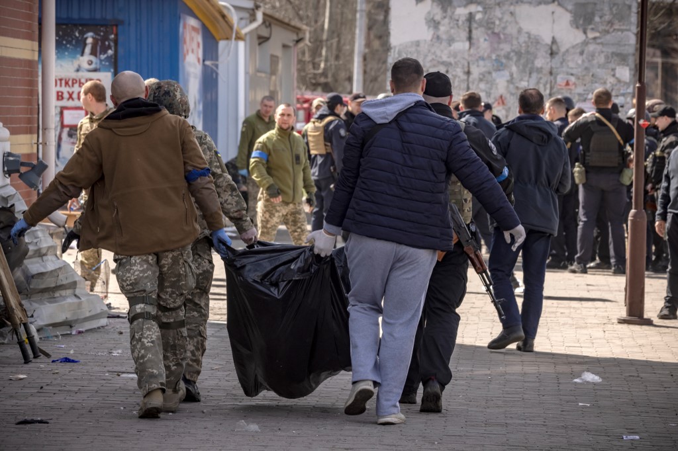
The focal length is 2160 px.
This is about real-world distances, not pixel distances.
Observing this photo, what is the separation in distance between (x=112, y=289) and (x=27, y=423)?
10.6 metres

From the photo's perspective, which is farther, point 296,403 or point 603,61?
point 603,61

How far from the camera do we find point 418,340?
40.8 ft

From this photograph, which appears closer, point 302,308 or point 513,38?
point 302,308

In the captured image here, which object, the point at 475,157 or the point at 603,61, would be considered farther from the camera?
the point at 603,61

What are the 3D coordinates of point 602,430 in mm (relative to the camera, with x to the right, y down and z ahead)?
(1366, 1061, 11172)

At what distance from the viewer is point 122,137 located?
1102 cm

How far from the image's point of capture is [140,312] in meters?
11.1

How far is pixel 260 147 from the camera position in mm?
21937

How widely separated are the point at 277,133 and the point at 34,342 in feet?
28.0

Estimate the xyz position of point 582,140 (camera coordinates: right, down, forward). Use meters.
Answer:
(2.83, -0.99, 25.00)

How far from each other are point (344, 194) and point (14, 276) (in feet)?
16.4

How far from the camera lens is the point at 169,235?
11102 millimetres

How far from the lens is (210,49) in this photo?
32.2 metres

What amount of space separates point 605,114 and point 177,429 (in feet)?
48.7

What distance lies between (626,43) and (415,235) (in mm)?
29398

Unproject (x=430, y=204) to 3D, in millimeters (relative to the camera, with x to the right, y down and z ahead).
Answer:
(461, -105, 10852)

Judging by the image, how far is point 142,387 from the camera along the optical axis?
11.0m

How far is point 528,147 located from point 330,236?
5.14 meters

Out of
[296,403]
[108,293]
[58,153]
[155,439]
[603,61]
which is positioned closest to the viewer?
[155,439]

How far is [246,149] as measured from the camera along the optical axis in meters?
26.5

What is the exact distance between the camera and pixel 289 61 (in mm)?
44625

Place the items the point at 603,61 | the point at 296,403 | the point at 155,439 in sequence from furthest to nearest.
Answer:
the point at 603,61 → the point at 296,403 → the point at 155,439
